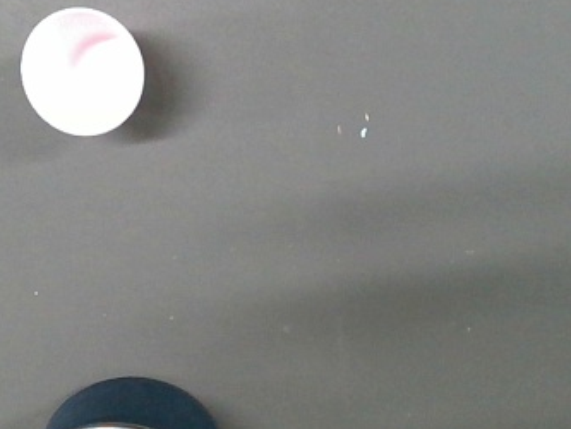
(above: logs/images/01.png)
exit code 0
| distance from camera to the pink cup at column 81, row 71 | 47.1 cm |
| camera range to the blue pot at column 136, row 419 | 47.5 cm |
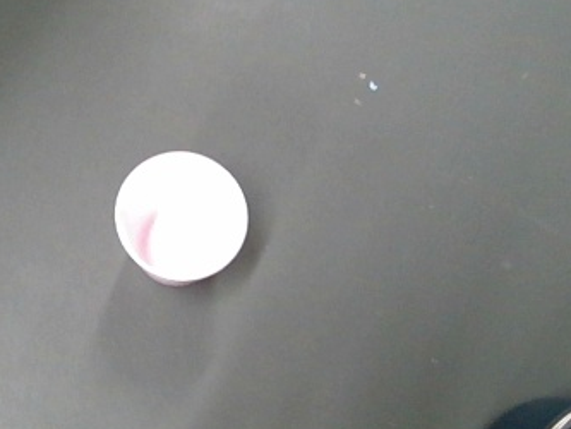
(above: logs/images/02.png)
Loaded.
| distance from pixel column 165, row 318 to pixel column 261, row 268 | 7.6 cm |
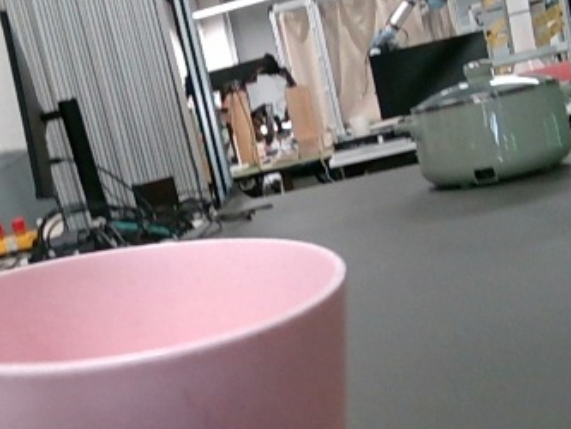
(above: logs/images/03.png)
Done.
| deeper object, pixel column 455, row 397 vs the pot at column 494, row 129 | The pot at column 494, row 129 |
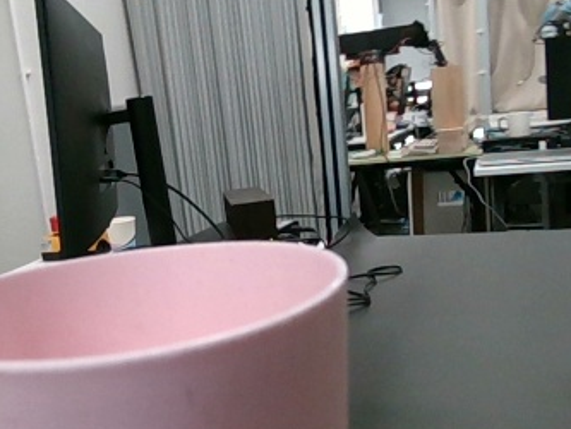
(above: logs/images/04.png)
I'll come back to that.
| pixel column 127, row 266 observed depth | 14.4 cm |
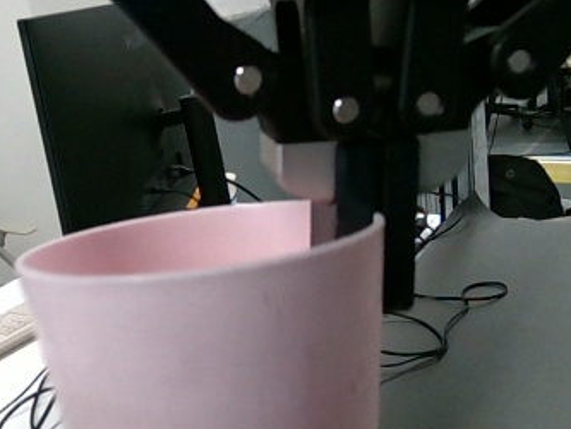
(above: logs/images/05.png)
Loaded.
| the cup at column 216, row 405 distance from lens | 10.9 cm |
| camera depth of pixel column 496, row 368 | 77.1 cm |
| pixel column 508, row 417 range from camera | 68.8 cm |
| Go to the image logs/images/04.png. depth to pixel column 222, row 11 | 254.3 cm |
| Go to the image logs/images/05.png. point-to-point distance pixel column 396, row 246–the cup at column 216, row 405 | 5.6 cm |
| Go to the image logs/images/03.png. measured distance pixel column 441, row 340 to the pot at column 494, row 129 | 69.5 cm |
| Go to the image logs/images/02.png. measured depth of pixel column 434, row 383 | 47.5 cm |
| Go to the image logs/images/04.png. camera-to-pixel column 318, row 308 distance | 9.1 cm |
